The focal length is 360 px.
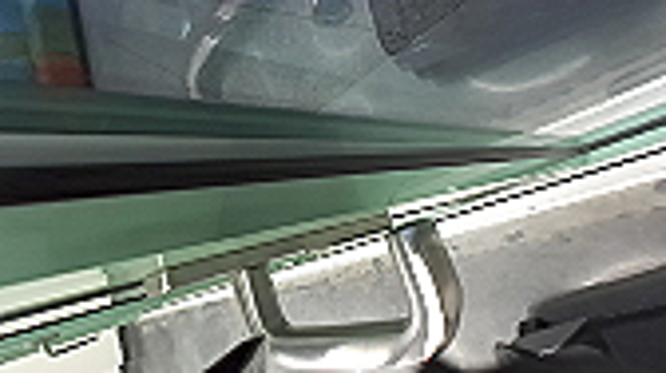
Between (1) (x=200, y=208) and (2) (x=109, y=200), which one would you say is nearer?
(2) (x=109, y=200)

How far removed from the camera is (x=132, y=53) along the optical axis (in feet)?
0.498

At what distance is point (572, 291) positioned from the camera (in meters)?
1.046

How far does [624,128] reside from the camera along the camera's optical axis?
0.605 m

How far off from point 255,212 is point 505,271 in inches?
48.12

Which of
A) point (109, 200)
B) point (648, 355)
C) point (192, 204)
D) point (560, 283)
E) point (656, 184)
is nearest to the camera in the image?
point (109, 200)

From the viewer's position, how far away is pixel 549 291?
1.094 metres

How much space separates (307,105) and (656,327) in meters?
0.905

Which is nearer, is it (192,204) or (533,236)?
(192,204)

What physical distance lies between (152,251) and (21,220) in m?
0.054

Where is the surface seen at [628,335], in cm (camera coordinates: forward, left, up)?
(73.3, -60.9, -30.7)

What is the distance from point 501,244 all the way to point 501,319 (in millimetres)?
257

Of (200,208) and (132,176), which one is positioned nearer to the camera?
(132,176)

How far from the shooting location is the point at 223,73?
14.0cm

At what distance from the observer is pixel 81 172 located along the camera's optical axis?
0.325ft

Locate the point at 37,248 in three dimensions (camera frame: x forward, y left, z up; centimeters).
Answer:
(10.5, 8.6, -1.8)

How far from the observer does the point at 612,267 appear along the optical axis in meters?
0.966

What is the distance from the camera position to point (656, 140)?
24.59 inches

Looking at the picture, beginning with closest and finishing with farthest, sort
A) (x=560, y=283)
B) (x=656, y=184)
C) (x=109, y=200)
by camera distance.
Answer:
(x=109, y=200)
(x=656, y=184)
(x=560, y=283)

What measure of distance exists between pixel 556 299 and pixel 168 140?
1259 mm

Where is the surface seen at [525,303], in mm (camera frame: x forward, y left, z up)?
(1147, -621, -378)

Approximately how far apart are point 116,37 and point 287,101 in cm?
8.3

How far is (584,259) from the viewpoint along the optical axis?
3.331ft
